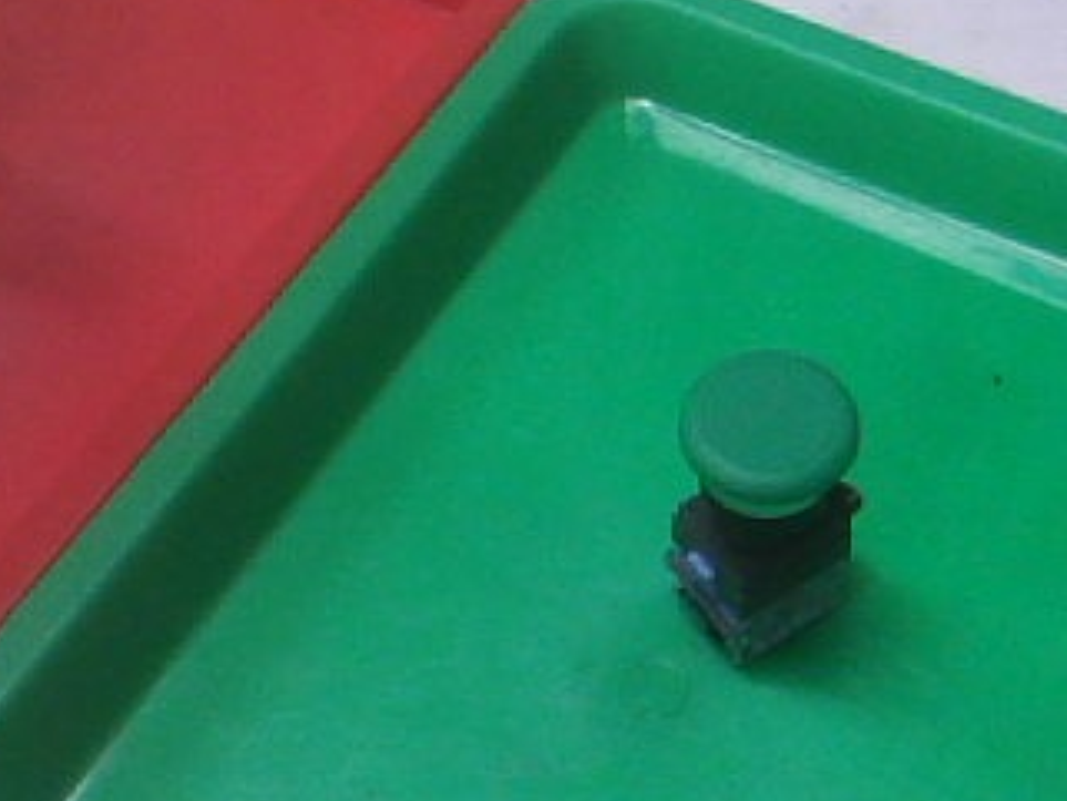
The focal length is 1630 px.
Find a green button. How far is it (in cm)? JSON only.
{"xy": [769, 417], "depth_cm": 33.9}
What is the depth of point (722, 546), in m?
0.361
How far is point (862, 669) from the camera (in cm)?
39.3
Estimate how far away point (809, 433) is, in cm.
33.6
